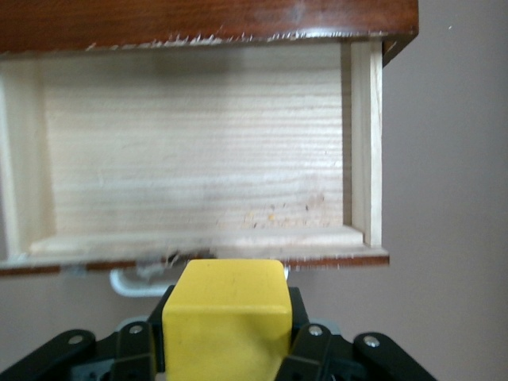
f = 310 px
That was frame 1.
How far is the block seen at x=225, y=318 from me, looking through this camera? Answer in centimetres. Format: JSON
{"result_cm": 11.3}
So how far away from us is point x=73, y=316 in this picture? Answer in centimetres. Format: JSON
{"result_cm": 42.9}
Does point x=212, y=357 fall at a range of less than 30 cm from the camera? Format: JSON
{"result": true}
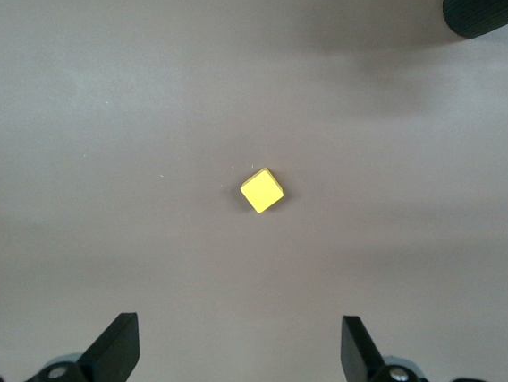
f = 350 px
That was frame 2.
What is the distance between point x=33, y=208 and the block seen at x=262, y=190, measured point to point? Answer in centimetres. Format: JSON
{"result_cm": 40.2}
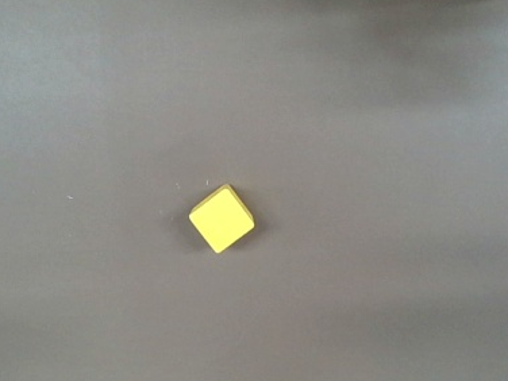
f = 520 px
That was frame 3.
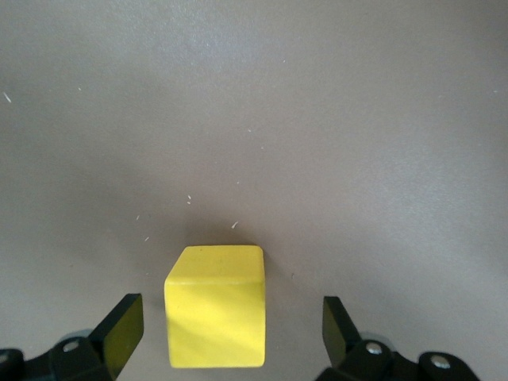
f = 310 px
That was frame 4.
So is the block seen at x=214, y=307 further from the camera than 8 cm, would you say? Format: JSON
{"result": true}
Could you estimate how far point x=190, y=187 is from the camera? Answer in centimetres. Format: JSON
{"result_cm": 18.7}
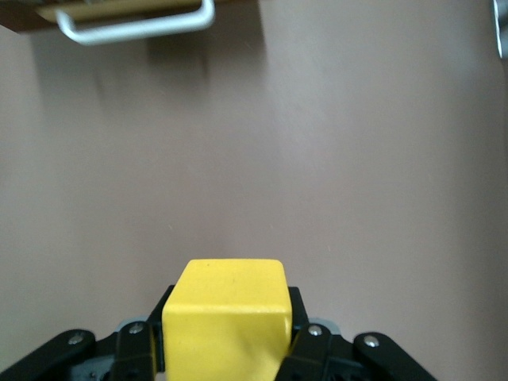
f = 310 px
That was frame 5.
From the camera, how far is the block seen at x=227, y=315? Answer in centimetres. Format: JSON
{"result_cm": 11.3}
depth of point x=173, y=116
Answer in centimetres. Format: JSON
{"result_cm": 47.9}
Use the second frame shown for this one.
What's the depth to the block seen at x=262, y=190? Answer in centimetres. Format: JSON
{"result_cm": 52.9}
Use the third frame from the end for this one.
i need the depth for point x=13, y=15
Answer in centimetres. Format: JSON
{"result_cm": 54.4}
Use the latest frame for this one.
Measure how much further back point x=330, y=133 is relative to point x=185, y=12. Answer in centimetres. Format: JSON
{"result_cm": 12.1}
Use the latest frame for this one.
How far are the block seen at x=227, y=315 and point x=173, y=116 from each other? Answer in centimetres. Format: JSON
{"result_cm": 41.8}
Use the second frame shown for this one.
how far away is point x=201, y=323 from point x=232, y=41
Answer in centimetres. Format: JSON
{"result_cm": 48.5}
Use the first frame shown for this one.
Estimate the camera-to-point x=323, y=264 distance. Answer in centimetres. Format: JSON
{"result_cm": 25.5}
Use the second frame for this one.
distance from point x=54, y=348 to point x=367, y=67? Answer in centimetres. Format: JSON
{"result_cm": 74.8}
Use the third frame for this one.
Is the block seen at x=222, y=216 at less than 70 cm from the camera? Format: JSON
{"result": true}
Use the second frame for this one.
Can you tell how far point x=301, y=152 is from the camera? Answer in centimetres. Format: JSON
{"result_cm": 56.6}
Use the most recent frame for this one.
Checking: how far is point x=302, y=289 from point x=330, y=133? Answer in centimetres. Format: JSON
{"result_cm": 24.8}
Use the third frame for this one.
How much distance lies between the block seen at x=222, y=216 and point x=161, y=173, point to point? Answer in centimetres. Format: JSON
{"result_cm": 9.3}
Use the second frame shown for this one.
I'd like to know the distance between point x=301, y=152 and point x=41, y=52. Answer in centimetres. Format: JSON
{"result_cm": 44.5}
